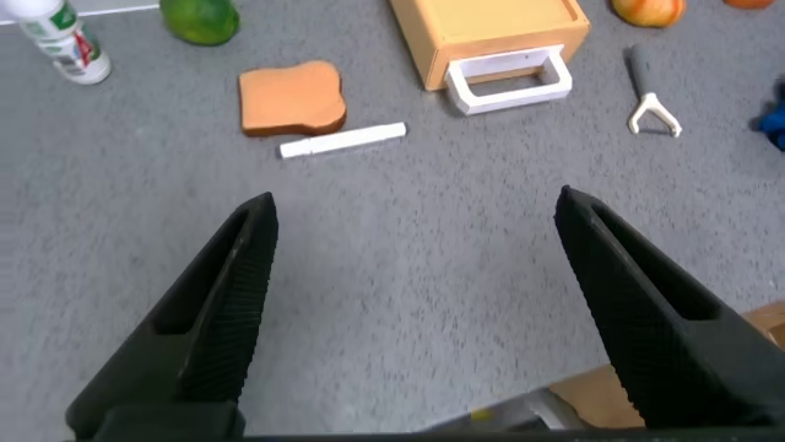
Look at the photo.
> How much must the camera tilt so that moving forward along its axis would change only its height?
~23 degrees.
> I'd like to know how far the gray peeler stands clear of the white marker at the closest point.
~291 millimetres.
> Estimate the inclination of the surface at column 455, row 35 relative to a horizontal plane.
~12 degrees.
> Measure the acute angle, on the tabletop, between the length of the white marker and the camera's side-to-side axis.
~17 degrees.
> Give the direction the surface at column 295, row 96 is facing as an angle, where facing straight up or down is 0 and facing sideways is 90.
~1 degree.
